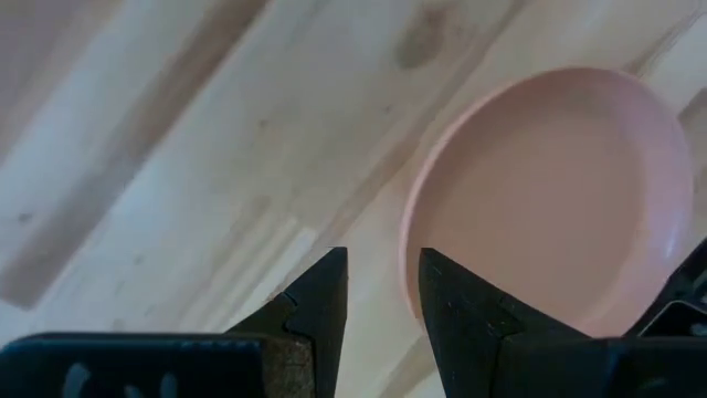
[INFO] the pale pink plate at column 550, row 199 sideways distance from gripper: 108 mm right.
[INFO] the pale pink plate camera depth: 216 mm.
